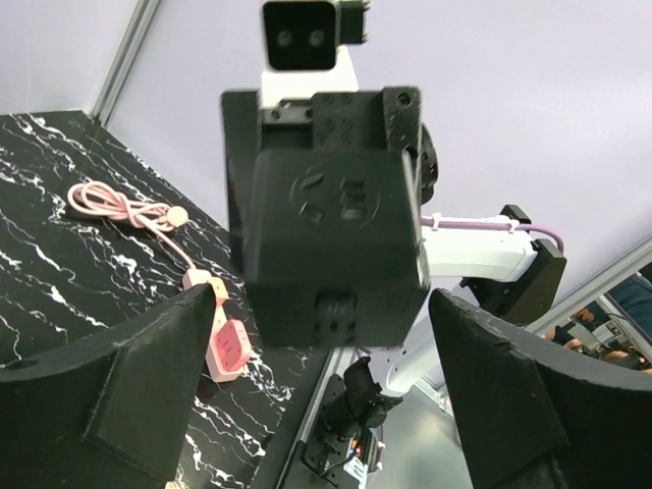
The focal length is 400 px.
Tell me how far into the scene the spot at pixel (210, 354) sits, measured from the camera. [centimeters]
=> around 59.5 centimeters
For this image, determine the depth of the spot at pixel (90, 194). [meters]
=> around 0.658 meters
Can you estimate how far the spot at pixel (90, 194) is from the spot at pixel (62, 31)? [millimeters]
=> around 295 millimeters
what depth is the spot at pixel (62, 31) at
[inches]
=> around 26.9 inches
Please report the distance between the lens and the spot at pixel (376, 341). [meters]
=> around 0.154 meters
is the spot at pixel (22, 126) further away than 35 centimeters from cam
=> yes
